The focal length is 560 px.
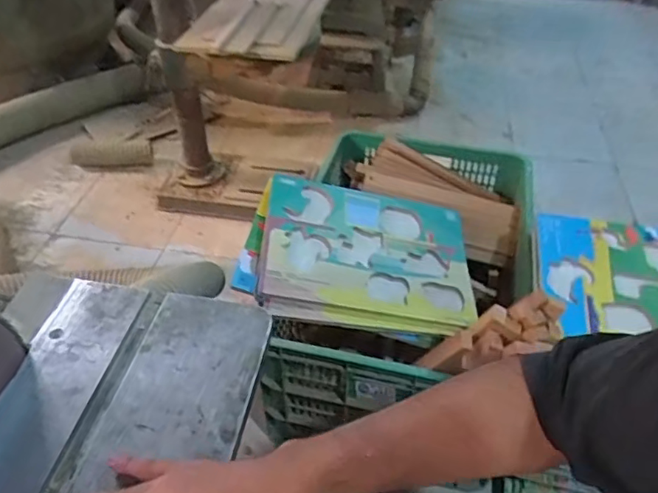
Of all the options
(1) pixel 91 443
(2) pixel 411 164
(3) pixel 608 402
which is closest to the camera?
(3) pixel 608 402

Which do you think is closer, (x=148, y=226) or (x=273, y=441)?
(x=273, y=441)

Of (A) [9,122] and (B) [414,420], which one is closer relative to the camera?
(B) [414,420]

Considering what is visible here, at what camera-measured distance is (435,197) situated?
3.508ft

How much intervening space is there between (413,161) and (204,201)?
0.581m

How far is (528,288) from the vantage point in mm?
1019

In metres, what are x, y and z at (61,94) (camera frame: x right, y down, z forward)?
(-0.807, -0.460, 1.690)

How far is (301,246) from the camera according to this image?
0.906m

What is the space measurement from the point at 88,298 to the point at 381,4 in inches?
63.54

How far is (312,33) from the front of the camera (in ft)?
4.577

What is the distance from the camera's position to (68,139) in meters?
1.766

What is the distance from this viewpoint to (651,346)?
0.342 m

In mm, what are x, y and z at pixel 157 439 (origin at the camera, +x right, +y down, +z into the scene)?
(-137, 154, 447)

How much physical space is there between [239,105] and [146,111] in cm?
30.3

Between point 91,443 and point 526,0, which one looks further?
point 526,0

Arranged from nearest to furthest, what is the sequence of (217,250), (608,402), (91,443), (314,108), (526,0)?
(608,402)
(91,443)
(217,250)
(314,108)
(526,0)

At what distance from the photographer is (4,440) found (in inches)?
18.04

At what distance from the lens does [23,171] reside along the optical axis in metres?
1.638

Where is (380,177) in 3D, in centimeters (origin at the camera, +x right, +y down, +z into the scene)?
(9.7, -13.1, 106.0)

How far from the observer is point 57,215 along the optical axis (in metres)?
1.494

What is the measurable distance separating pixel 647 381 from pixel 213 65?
1176 mm

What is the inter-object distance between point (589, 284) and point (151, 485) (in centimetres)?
68.8

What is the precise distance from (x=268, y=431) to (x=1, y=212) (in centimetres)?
100.6
